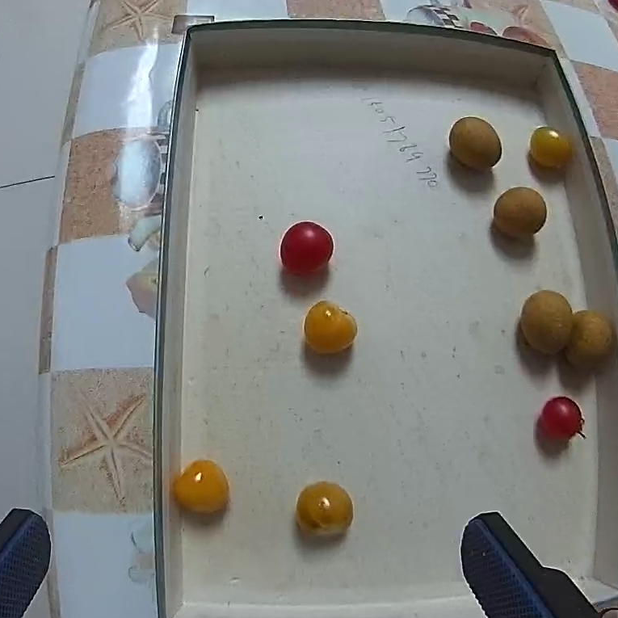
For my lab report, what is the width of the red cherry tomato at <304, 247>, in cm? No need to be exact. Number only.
2

